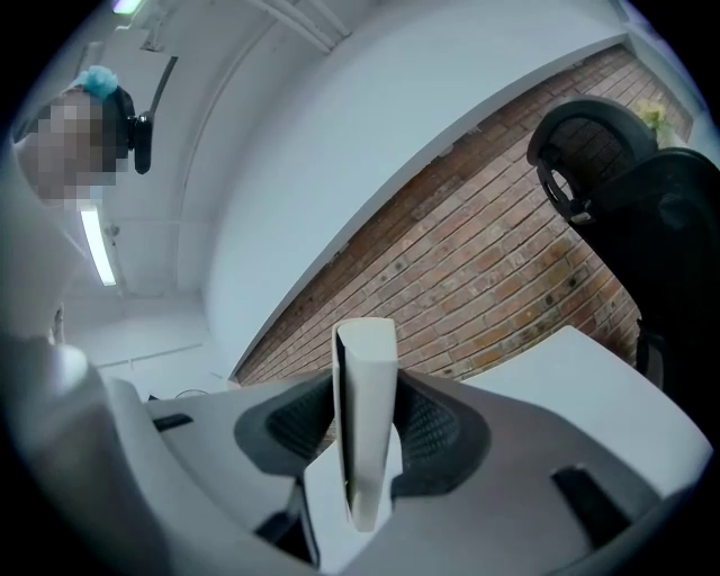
The surface at [416, 296] lies at roughly 66 cm from the camera.
Between the surface at [414, 324] and the case at [366, 383], the nearer to the camera turns out to be the case at [366, 383].
The range from the camera to the surface at [342, 251] is 85 cm.
The surface at [347, 215] is at a depth of 65 cm.
The range from the camera to the surface at [249, 376] is 186 cm.
